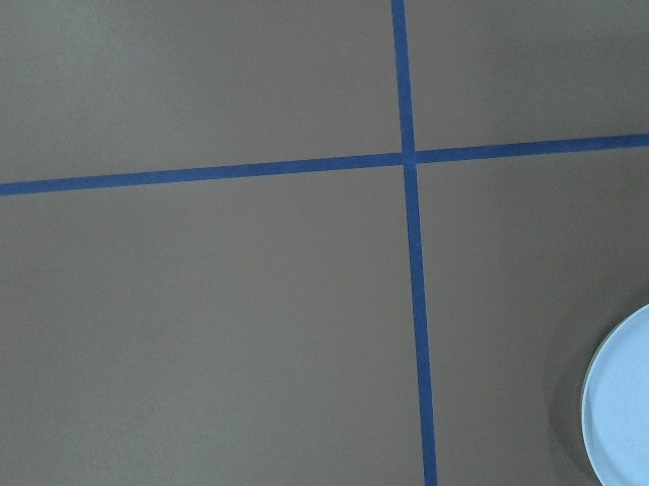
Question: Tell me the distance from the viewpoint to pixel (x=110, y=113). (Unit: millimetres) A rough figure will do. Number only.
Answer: 370

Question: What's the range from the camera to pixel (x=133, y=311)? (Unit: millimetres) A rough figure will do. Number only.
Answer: 375

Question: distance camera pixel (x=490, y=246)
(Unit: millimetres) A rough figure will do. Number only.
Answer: 358

